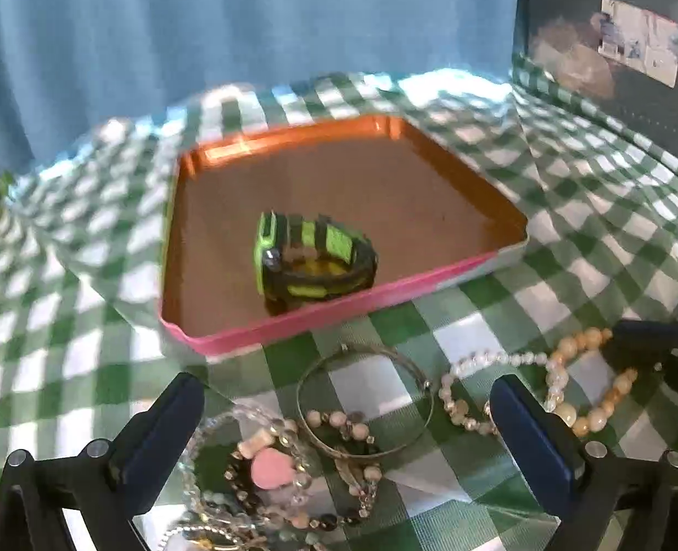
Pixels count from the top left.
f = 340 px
range to point (179, 63) (inches): 15.8
point (455, 437) range from camera (inches): 5.4
point (537, 224) distance to camera (inches): 9.3
closer one (point (348, 339), point (184, 436)): point (184, 436)
point (179, 443) depth (inches): 3.2
